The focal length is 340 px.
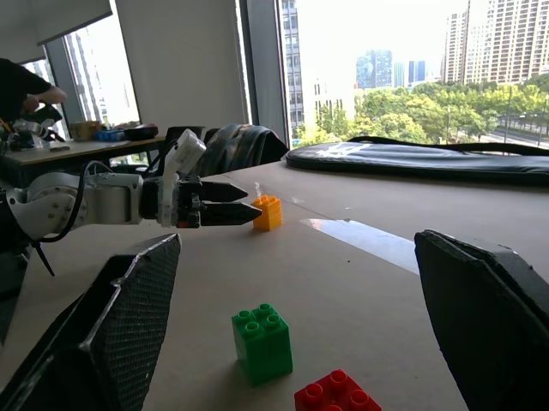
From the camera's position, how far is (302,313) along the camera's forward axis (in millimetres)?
289

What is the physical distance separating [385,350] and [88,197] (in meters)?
0.323

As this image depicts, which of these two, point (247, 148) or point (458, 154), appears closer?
point (458, 154)

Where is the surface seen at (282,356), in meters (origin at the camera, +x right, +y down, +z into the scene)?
(0.009, 0.101, 0.226)

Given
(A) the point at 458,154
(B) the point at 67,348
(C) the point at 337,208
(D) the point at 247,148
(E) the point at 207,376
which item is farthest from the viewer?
(D) the point at 247,148

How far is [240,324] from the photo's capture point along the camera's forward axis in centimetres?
22.8

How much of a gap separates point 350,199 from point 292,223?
0.135m

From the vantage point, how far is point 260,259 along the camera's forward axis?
0.387 m

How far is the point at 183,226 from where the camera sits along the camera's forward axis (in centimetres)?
39.6

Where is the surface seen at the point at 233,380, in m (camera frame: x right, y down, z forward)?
(-0.025, 0.121, 0.232)

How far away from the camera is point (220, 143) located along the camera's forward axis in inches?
38.08

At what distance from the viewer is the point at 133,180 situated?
0.383 metres

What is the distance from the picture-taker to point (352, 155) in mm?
797

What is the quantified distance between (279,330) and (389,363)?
3.16 inches

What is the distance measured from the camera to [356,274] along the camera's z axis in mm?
341

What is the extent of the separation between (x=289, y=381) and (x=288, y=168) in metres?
0.634

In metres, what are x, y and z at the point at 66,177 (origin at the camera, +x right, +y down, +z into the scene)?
(-0.222, -0.031, 0.367)

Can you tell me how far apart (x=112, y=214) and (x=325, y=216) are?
0.942 ft

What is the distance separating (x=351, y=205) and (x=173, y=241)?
461 mm

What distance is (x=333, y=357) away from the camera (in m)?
0.242

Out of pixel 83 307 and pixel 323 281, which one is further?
pixel 323 281

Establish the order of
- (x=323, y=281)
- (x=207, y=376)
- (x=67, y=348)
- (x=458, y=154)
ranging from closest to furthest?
1. (x=67, y=348)
2. (x=207, y=376)
3. (x=323, y=281)
4. (x=458, y=154)

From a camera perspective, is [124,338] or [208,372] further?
[208,372]
